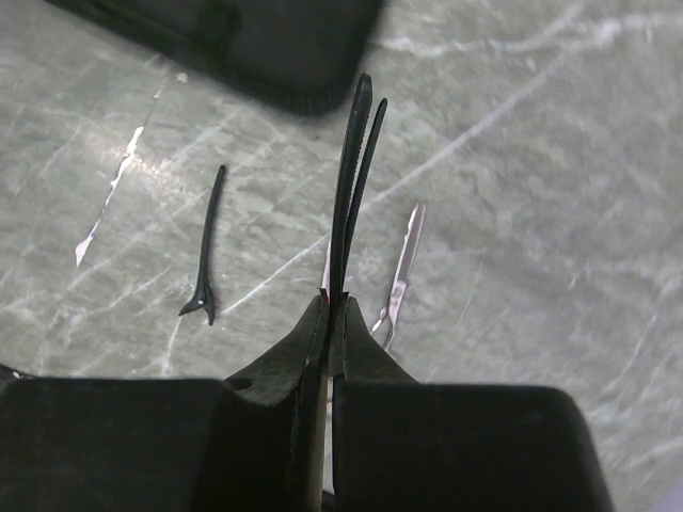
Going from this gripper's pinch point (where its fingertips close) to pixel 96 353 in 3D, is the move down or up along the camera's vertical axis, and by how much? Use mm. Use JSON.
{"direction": "down", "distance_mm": 59}

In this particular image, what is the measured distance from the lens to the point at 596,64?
28.7 centimetres

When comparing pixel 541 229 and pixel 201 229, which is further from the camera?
pixel 541 229

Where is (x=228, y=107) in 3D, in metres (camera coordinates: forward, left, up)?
(0.273, 0.079, 0.095)

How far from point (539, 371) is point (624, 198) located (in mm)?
161

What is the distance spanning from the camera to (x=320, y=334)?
0.105m

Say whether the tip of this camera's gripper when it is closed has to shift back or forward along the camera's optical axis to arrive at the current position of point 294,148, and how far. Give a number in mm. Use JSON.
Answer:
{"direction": "forward", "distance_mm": 136}

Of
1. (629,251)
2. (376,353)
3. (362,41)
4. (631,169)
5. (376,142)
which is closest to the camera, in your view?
(376,353)

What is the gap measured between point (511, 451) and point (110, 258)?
0.324 metres

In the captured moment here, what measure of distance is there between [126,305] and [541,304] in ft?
1.074

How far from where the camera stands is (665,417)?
1.325 ft

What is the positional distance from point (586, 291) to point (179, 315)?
1.075 feet

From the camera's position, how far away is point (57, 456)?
0.099 feet

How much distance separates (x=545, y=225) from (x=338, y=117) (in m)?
0.179

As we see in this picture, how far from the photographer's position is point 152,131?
0.272m

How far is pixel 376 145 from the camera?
0.954 feet

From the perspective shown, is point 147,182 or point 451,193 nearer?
point 147,182

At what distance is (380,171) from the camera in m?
0.297

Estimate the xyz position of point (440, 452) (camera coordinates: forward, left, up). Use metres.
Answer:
(0.030, -0.007, -0.014)

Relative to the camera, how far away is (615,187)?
12.55 inches

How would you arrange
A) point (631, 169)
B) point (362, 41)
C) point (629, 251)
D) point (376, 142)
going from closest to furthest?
point (362, 41) < point (376, 142) < point (631, 169) < point (629, 251)

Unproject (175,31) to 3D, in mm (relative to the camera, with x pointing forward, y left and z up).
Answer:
(252, 106, 135)

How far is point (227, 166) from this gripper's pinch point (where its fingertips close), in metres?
0.174

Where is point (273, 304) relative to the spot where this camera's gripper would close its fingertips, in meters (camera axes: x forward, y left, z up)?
(0.172, 0.053, -0.021)

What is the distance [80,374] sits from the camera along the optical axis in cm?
32.4

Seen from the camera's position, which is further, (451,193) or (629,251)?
(629,251)

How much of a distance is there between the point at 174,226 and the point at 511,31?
264 millimetres
